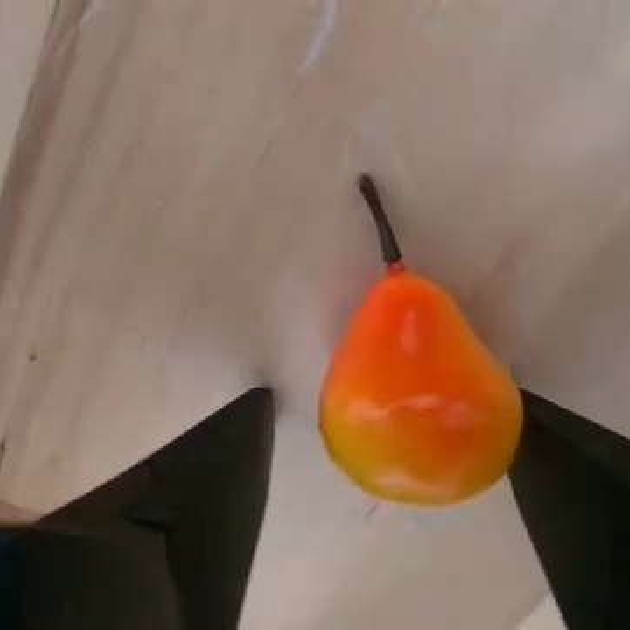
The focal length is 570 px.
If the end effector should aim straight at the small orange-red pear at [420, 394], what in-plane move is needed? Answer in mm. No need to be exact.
Right: 1 mm / up: 19 mm
